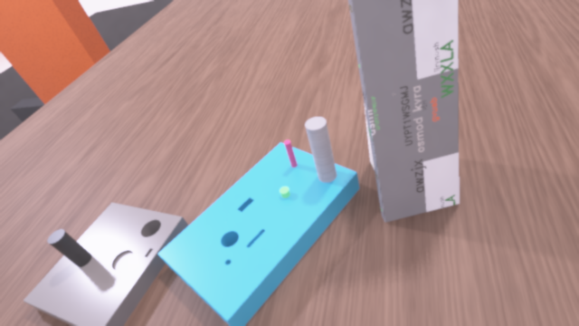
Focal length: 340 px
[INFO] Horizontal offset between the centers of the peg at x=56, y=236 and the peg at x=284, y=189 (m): 0.214
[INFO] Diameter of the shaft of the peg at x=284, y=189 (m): 0.010
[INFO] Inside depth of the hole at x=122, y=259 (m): 0.003
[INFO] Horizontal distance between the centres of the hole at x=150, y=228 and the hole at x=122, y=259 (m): 0.039
